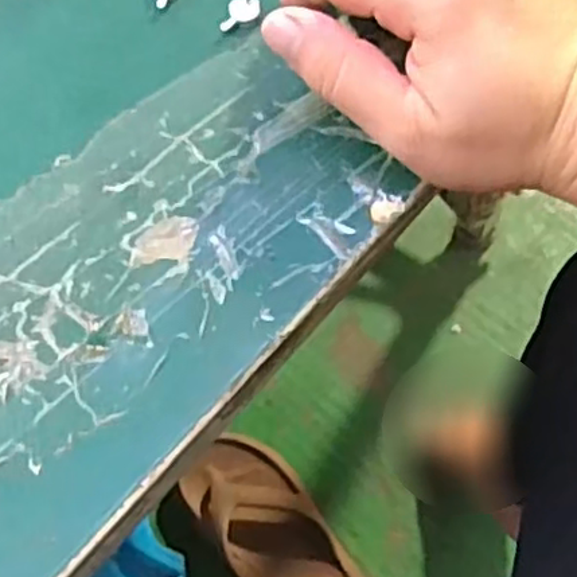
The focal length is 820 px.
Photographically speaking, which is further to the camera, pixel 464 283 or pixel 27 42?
pixel 464 283

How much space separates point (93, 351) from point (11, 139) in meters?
0.087

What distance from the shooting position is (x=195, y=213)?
0.869ft

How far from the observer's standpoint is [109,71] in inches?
11.53

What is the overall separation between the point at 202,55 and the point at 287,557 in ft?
2.252

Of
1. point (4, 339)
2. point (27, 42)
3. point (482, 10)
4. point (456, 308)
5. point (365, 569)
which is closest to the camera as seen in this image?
point (482, 10)

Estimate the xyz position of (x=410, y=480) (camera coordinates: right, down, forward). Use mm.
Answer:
(143, 224, 952)

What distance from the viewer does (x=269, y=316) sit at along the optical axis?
0.250 meters

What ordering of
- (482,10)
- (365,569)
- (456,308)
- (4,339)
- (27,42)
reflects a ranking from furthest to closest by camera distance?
(456,308) > (365,569) > (27,42) > (4,339) > (482,10)

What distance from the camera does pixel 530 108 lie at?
0.230 m

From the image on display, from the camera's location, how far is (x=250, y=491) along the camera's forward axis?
2.901 ft

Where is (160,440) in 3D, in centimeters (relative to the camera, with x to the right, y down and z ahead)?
(-3.6, 4.3, 23.9)

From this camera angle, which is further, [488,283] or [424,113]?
[488,283]

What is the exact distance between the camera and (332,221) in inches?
10.26

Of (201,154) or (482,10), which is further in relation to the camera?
(201,154)

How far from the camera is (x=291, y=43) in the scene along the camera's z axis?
0.803 ft

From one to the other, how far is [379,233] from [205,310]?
0.195 feet

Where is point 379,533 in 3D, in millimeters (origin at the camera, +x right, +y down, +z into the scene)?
(104, 277, 929)

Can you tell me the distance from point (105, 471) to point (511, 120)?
15.2 cm

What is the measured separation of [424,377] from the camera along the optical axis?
99.6 centimetres

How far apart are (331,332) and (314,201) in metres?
0.765

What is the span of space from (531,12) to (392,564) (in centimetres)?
78.9

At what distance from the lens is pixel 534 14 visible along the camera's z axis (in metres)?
0.228
